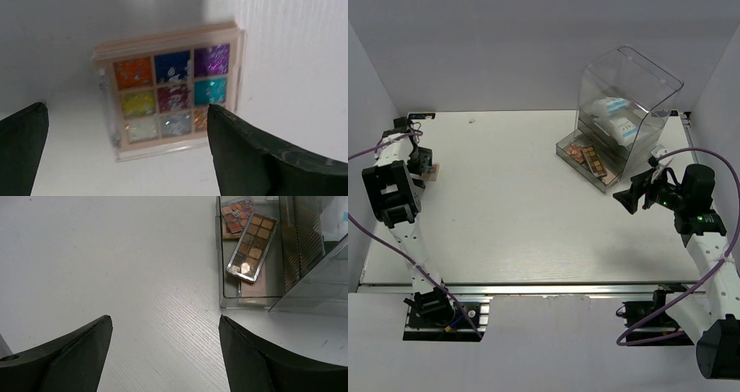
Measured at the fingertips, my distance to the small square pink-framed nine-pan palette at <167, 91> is 24 millimeters.
